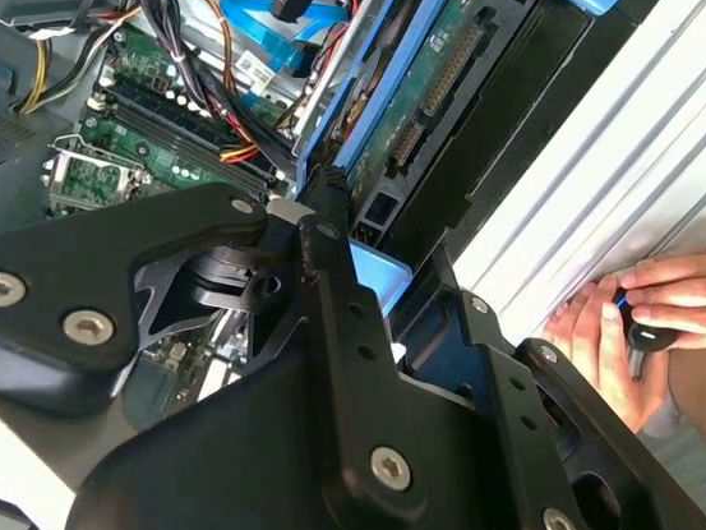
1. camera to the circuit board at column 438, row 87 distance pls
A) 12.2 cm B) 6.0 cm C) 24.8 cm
A
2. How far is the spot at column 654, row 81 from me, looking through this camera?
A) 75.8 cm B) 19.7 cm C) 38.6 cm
C
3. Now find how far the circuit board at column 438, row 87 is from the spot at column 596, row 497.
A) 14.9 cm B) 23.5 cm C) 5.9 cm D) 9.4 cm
D
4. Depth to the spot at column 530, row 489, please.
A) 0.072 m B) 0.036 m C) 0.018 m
A
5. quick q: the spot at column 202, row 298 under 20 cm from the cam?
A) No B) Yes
B
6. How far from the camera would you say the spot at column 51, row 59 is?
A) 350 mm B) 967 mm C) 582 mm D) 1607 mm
A
